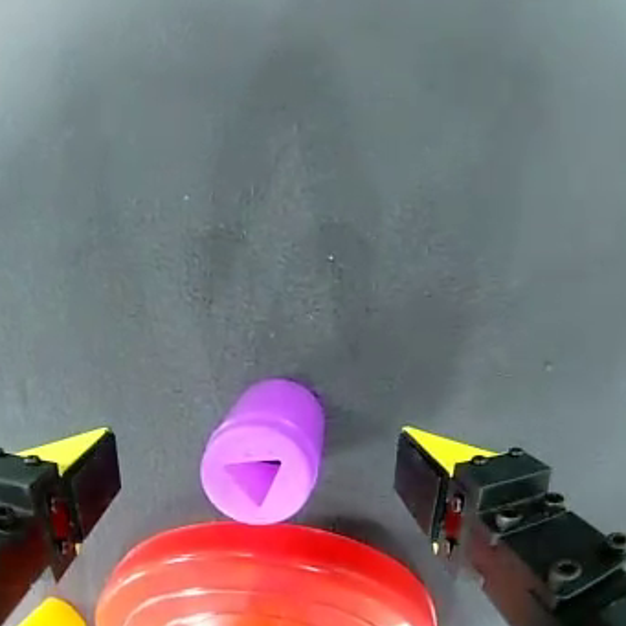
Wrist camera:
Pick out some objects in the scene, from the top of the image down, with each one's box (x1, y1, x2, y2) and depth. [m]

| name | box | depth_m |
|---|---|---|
| purple cylinder | [200, 378, 325, 525] | 0.101 |
| yellow block | [404, 426, 499, 475] | 0.082 |
| yellow block | [17, 428, 108, 472] | 0.081 |

